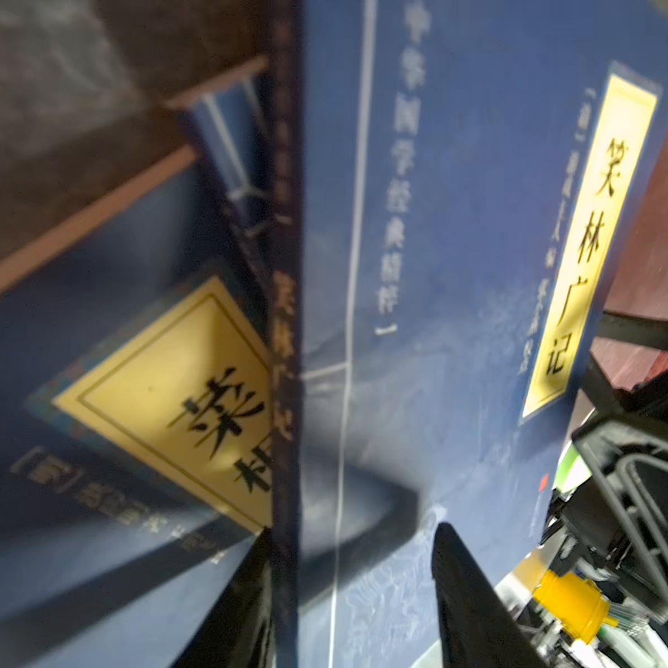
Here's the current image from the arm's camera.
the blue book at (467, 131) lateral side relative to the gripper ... right
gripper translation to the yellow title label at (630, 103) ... right by 6.9 centimeters / up by 9.4 centimeters / forward by 4.7 centimeters
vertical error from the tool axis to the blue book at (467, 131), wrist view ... up by 8.8 centimeters
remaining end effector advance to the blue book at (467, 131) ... 0.7 centimeters
